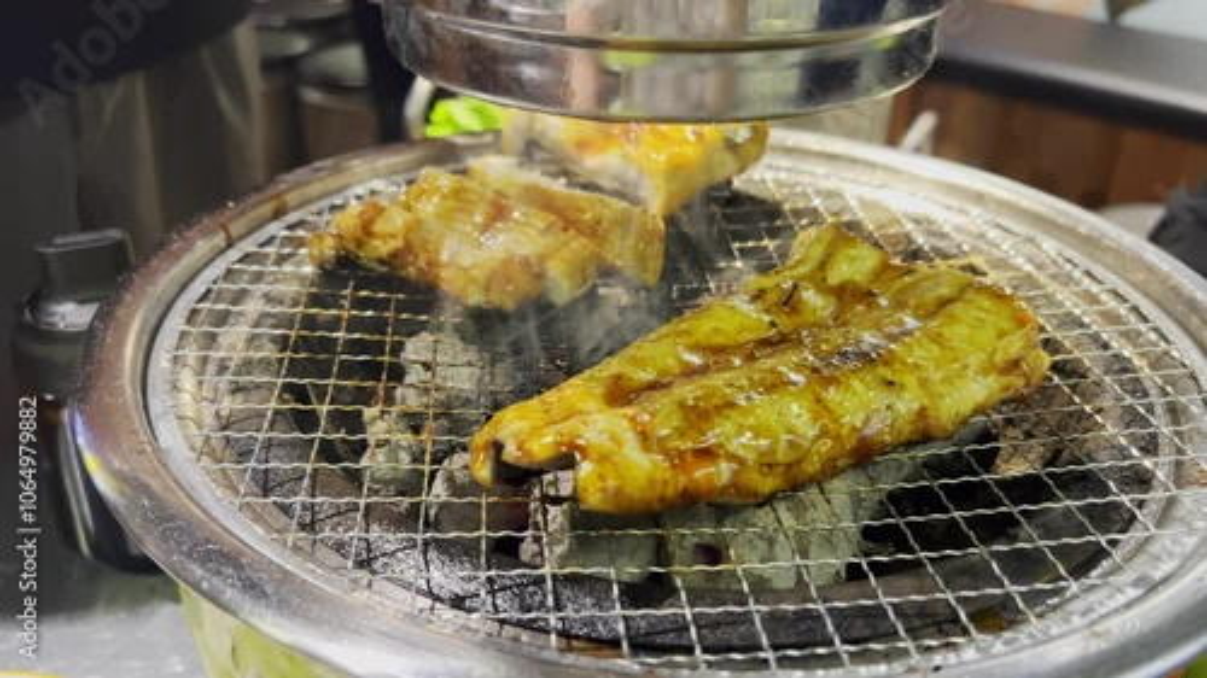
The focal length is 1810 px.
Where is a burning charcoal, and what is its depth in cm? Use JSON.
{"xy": [780, 532], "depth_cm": 48.4}
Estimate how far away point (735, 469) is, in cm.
46.9
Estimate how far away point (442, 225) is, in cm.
58.8
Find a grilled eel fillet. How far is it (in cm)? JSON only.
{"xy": [776, 382], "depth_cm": 49.1}
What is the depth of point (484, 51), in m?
0.436
